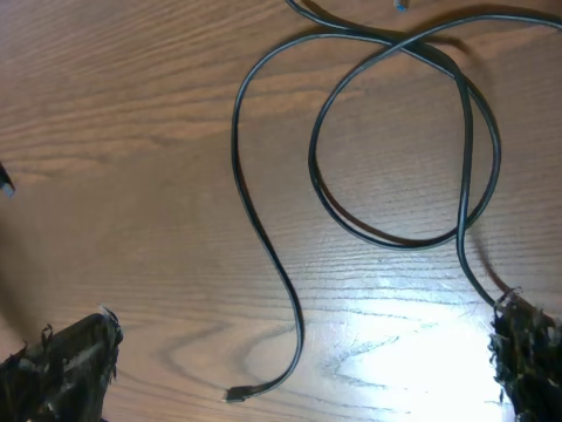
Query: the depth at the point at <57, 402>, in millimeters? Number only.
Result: 82
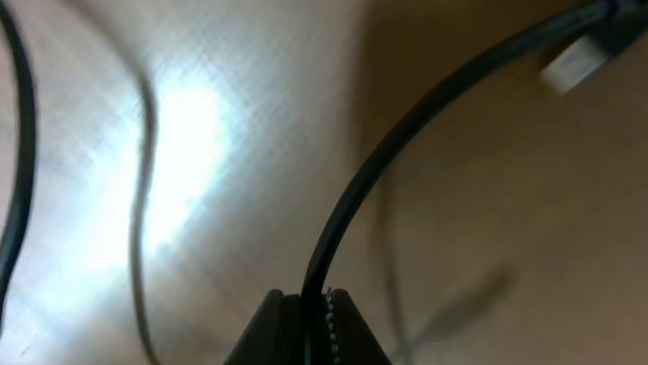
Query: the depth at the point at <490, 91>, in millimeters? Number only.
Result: 129
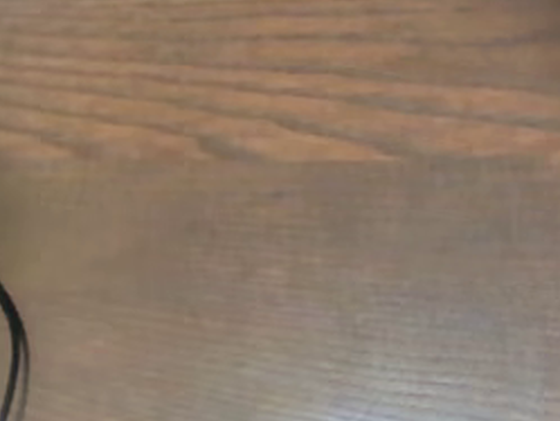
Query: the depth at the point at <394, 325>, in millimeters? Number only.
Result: 314
